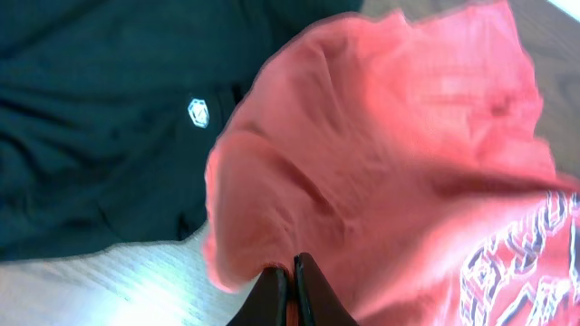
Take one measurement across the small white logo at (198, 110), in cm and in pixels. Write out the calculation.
Actual size ~ 2.6 cm
Endpoints: (194, 98), (204, 128)
Apparent size = sqrt((204 - 194)**2 + (128 - 98)**2) = 32 px
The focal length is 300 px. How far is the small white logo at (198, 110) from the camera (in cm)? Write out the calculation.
Distance = focal length * actual size / apparent size = 300 * 2.6 / 32 = 24.4 cm
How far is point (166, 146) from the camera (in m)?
0.240
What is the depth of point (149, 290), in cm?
24.5
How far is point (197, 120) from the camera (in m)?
0.242
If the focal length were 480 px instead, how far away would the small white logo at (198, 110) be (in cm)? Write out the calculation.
Distance = focal length * actual size / apparent size = 480 * 2.6 / 32 = 39.0 cm
